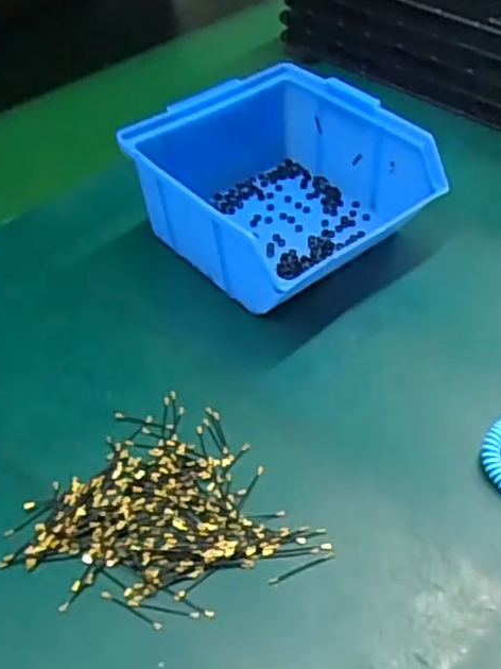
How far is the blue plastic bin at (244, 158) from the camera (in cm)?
39.8
